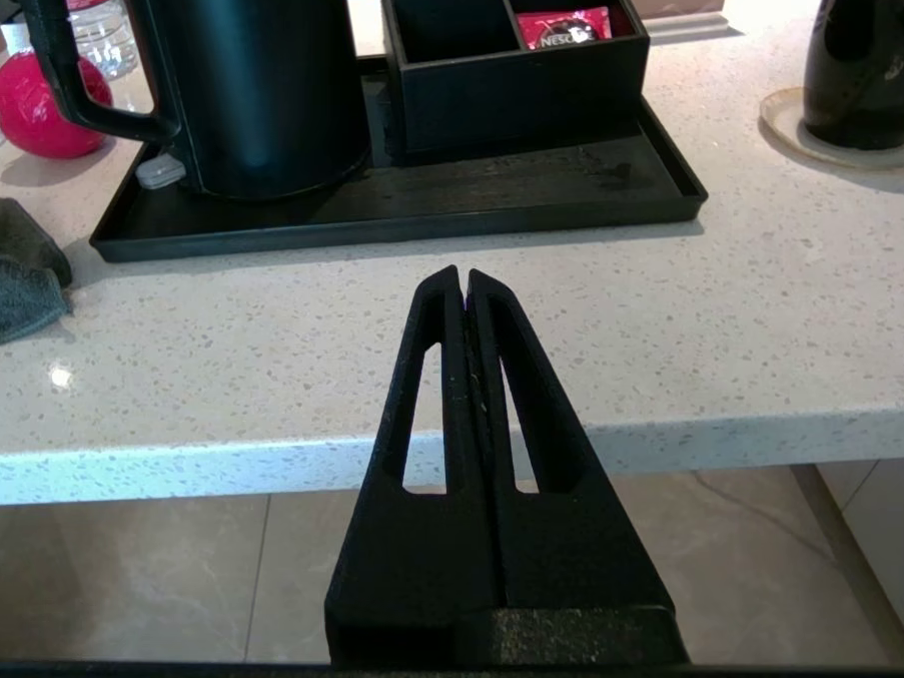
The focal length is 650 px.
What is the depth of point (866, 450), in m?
0.295
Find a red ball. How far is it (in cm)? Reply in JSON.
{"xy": [34, 125], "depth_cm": 42.5}
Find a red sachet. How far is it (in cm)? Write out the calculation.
Position in the image: (551, 28)
Opposite edges: (522, 32), (609, 20)
Apparent span = √((609 - 522)² + (32 - 20)²) = 88 px
Physical span ≈ 6.2 cm
Depth = focal length × physical span / apparent span = 650 × 6.2 / 88 = 45.8 cm
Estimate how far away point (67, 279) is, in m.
0.365
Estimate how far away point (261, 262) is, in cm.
37.1
